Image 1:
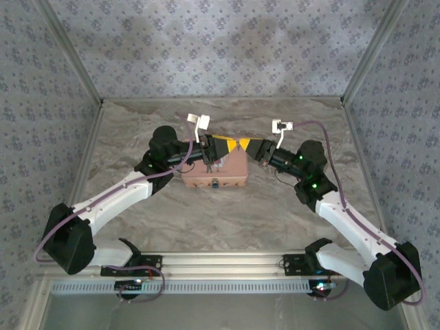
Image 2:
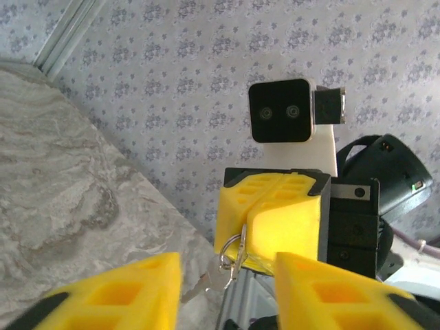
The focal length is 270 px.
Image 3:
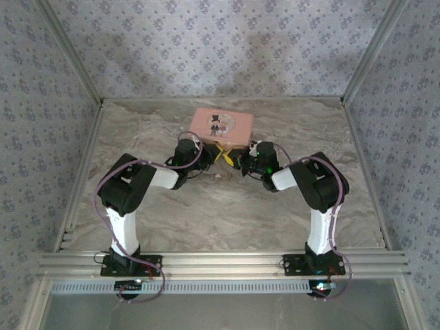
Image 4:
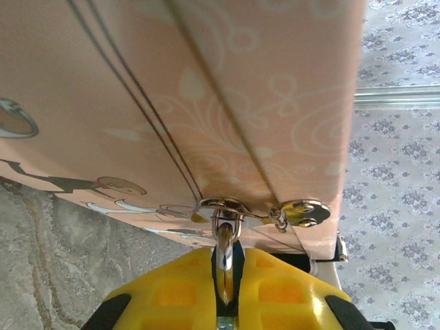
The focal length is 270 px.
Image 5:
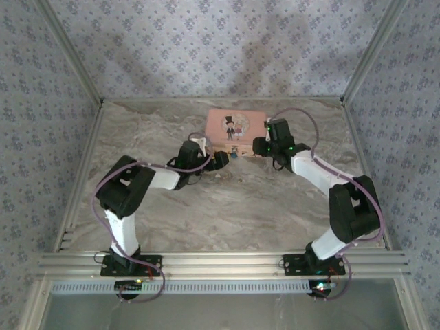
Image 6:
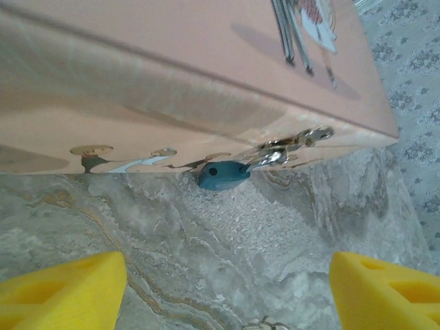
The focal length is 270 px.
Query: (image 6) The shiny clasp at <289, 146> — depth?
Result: The depth is 13.1 cm.
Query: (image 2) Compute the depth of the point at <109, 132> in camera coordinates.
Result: The camera is 74.3 cm from the point at <109, 132>.
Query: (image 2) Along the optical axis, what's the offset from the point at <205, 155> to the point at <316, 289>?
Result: Looks like -64.3 cm.
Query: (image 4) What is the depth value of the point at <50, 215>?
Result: 11.2 cm from the camera.
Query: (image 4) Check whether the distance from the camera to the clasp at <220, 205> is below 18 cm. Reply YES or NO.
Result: YES.
